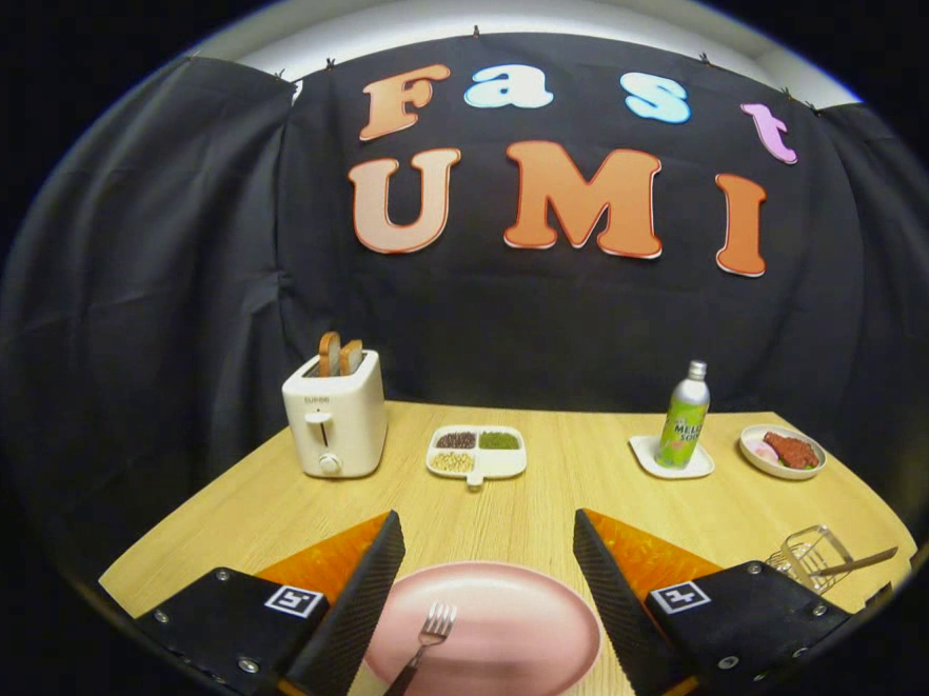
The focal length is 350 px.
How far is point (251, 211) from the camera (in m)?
0.678
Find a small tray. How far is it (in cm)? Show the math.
Position in the image: (496, 463)
Endpoints: (426, 454), (526, 460)
Span in pixels = √((526 - 426)² + (460 - 454)²) = 100 px
True span ≈ 16.0 cm
Distance = focal length × true span / span in pixels = 350 × 16.0 / 100 = 56.0 cm
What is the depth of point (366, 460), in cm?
47.2
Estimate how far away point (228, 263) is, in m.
0.681
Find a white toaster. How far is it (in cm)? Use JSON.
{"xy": [337, 402], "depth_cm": 42.9}
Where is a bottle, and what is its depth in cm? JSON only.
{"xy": [688, 405], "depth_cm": 45.8}
